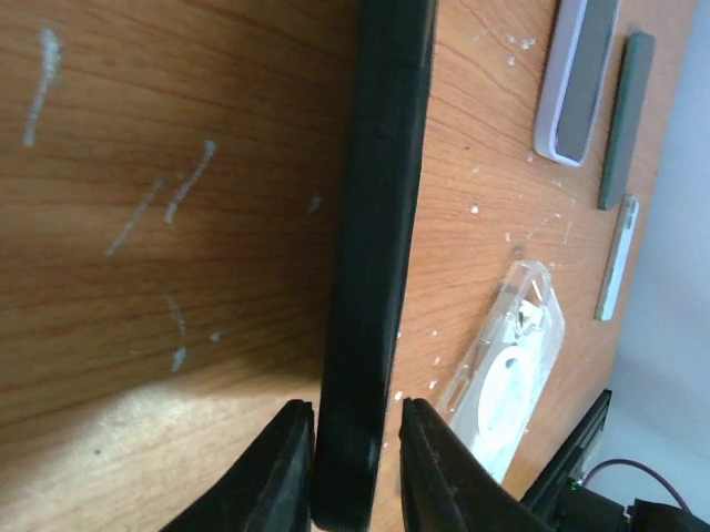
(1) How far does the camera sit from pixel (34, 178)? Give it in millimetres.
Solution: 72 mm
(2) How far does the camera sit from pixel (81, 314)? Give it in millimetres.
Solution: 82 mm
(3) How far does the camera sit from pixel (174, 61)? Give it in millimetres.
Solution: 86 mm
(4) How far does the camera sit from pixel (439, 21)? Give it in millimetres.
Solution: 151 mm
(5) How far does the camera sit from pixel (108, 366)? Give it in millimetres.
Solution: 88 mm
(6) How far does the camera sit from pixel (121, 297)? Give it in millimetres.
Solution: 87 mm
